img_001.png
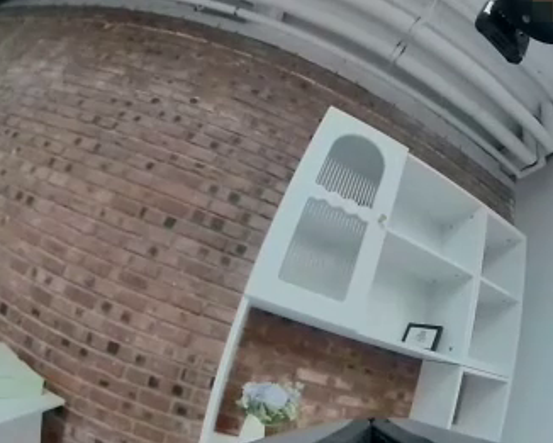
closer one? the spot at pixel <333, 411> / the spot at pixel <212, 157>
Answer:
The spot at pixel <333, 411> is closer.
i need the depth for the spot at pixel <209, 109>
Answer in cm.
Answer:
117.0 centimetres, roughly.
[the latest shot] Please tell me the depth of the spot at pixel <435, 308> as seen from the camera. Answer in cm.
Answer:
The camera is 80.4 centimetres from the spot at pixel <435, 308>.
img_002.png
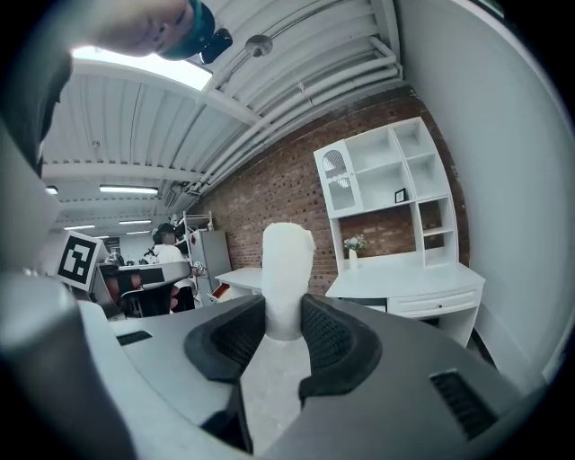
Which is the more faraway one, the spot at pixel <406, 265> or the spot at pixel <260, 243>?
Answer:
The spot at pixel <260, 243> is deeper.
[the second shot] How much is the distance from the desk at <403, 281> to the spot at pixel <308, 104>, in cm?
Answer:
~180.4 centimetres
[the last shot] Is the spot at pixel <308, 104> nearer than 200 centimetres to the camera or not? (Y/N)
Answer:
Y
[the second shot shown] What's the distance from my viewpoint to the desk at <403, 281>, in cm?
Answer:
68.0 centimetres from the camera.
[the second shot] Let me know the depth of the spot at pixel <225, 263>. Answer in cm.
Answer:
Its depth is about 232.1 centimetres.
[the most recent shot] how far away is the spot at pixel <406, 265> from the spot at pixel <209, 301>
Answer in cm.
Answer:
Straight line: 276.5 centimetres.
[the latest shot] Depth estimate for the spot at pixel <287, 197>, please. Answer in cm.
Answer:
It's roughly 172.2 centimetres from the lens.
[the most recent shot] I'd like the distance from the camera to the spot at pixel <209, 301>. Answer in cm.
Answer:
Close to 201.6 centimetres.
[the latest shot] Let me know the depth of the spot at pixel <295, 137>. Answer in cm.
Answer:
Roughly 159.4 centimetres from the viewpoint.
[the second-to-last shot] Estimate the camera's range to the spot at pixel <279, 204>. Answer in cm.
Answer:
It's about 103.4 centimetres away.
